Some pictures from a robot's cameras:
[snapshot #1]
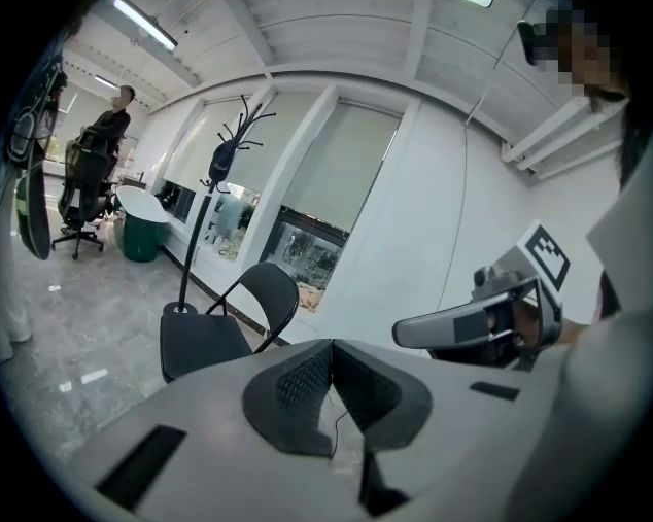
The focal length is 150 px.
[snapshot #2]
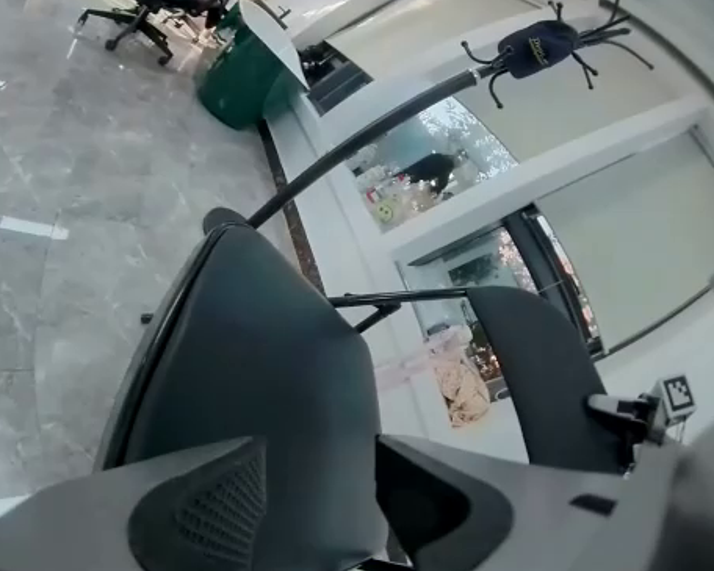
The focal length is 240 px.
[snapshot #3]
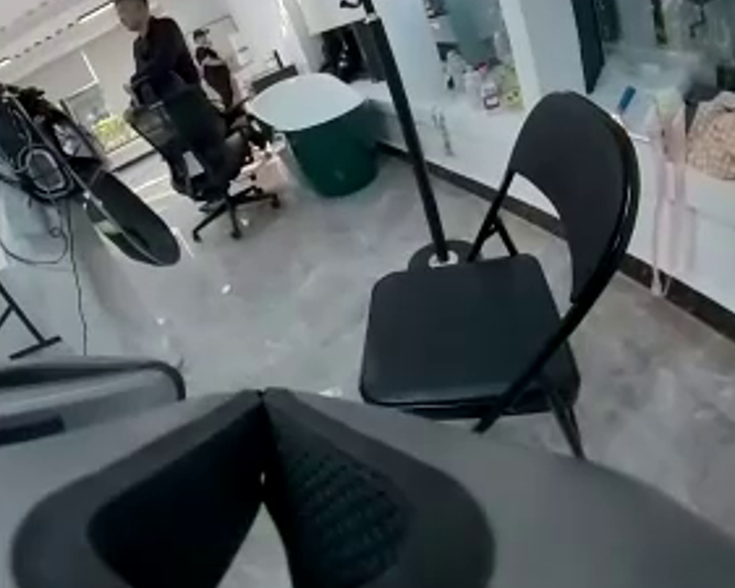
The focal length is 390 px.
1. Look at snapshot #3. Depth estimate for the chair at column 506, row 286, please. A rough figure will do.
Approximately 0.9 m
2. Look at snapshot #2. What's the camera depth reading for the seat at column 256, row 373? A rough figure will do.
Approximately 0.2 m
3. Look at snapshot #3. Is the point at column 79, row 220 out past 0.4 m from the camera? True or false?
True
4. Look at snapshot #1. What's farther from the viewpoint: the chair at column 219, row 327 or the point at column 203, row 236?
The point at column 203, row 236
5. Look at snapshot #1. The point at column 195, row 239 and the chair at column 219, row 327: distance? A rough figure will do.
Approximately 0.7 m
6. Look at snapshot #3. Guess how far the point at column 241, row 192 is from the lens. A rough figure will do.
Approximately 2.7 m
